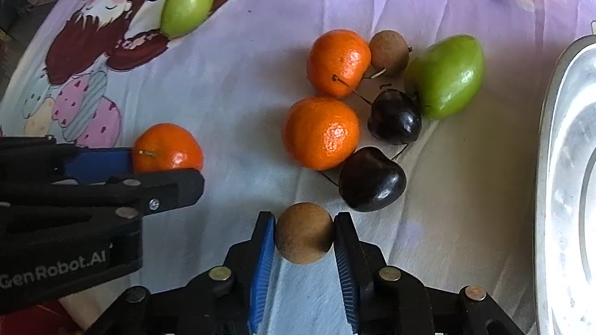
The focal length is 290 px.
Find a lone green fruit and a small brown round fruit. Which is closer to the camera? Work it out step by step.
Lone green fruit: at (187, 7), depth ≈ 18.1 cm
Small brown round fruit: at (304, 235), depth ≈ 10.7 cm
Depths: 10.7 < 18.1
Closer: small brown round fruit
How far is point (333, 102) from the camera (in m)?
0.130
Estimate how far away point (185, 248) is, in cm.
14.1
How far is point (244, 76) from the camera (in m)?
0.171
